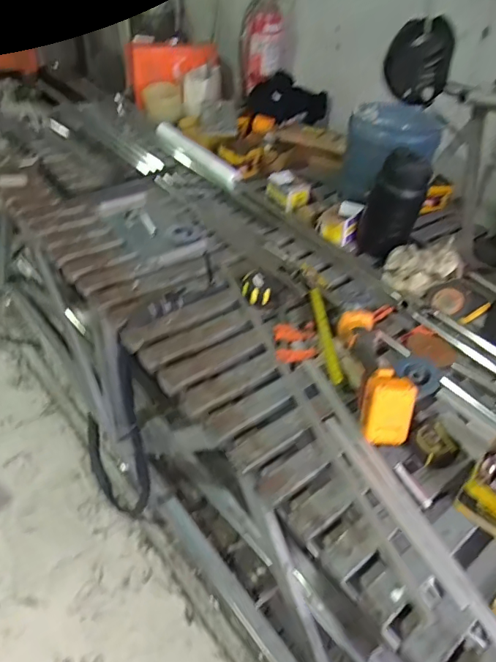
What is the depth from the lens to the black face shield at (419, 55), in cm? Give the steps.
Edges: (424, 17), (424, 107)
Actual size across the view ~ 17.6 cm
Size in the image = 107 - 17 = 90 px
Focal length ~ 490 px
Distance = focal length * actual size / size in the image = 490 * 17.6 / 90 = 95.8 cm
